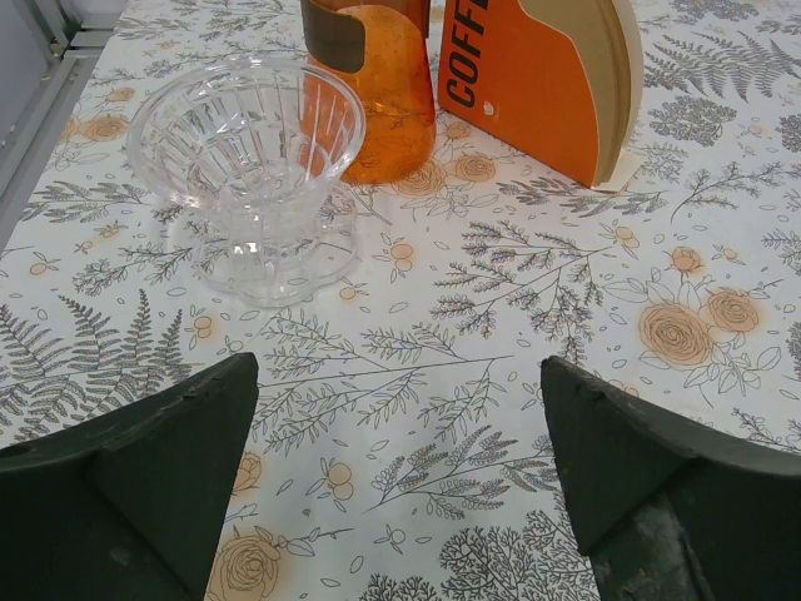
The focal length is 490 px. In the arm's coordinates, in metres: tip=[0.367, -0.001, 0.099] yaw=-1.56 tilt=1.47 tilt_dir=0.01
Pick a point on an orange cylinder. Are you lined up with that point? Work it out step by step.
Orange cylinder: at (376, 75)
Where the gripper would land if lowered straight down: (393, 459)
Error right in the picture: about -0.015 m
Error up in the picture: about 0.182 m
Picture right, in the arm's axes = (cos(yaw), sin(yaw)) = (cos(-1.56), sin(-1.56)) = (0.011, -1.000)
Picture up, in the arm's axes = (-sin(yaw), cos(yaw)) = (1.000, 0.011)
Move = error right * picture right + error up * picture up = -0.015 * (0.011, -1.000) + 0.182 * (1.000, 0.011) = (0.182, 0.017) m
Goal = tip + move = (0.367, -0.001) + (0.182, 0.017) = (0.549, 0.016) m
Length of the move = sqrt(0.182^2 + 0.017^2) = 0.183 m
Lined up (within 0.02 m)? 0.183 >= 0.02, so no
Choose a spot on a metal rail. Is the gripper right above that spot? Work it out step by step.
Metal rail: at (44, 95)
Where the gripper would land if lowered straight down: (393, 459)
Error right in the picture: about -0.286 m
Error up in the picture: about 0.286 m
Picture right, in the arm's axes = (cos(yaw), sin(yaw)) = (cos(-1.56), sin(-1.56)) = (0.011, -1.000)
Picture up, in the arm's axes = (-sin(yaw), cos(yaw)) = (1.000, 0.011)
Move = error right * picture right + error up * picture up = -0.286 * (0.011, -1.000) + 0.286 * (1.000, 0.011) = (0.283, 0.289) m
Goal = tip + move = (0.367, -0.001) + (0.283, 0.289) = (0.650, 0.288) m
Length of the move = sqrt(0.283^2 + 0.289^2) = 0.404 m
Lined up (within 0.02 m)? 0.404 >= 0.02, so no
